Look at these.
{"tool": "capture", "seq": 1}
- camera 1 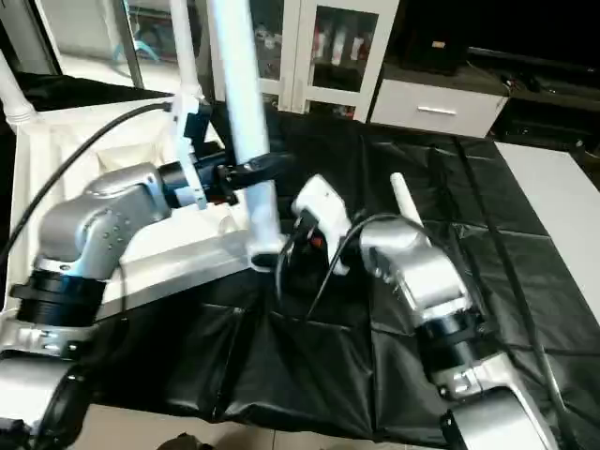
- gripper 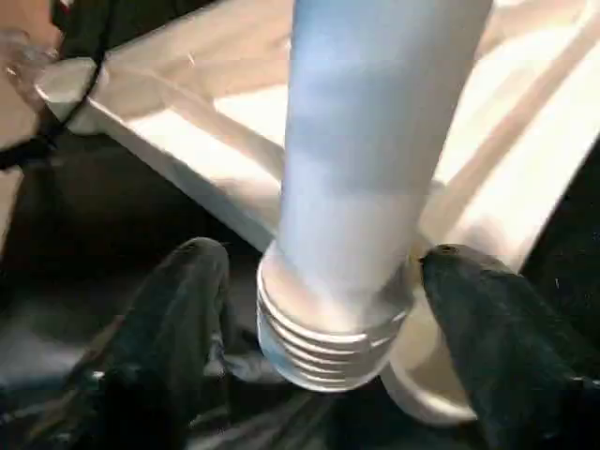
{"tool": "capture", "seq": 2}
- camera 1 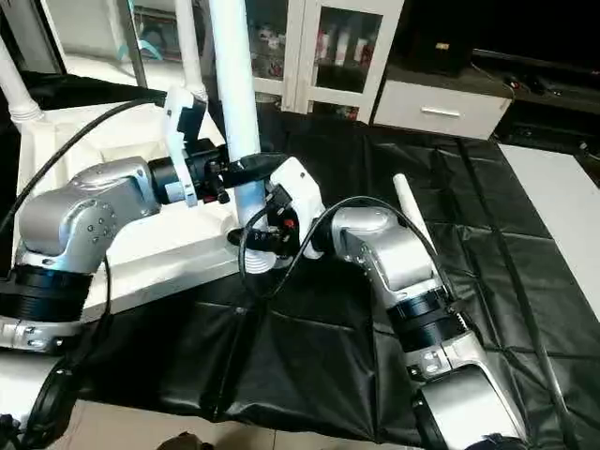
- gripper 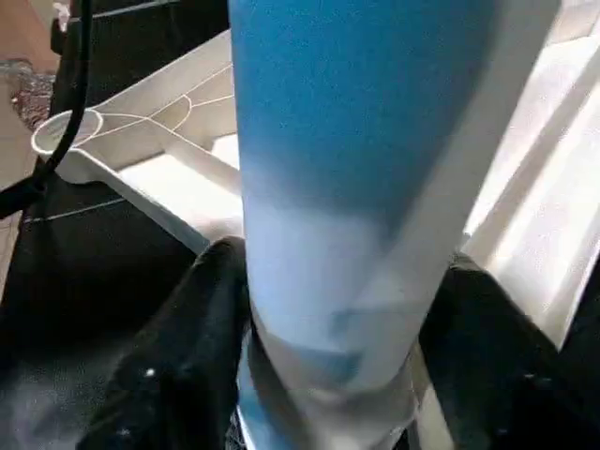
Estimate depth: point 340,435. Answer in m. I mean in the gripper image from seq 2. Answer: approximately 0.091 meters
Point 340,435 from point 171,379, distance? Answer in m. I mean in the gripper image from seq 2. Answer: approximately 0.052 meters
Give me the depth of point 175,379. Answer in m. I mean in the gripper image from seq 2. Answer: approximately 0.058 meters
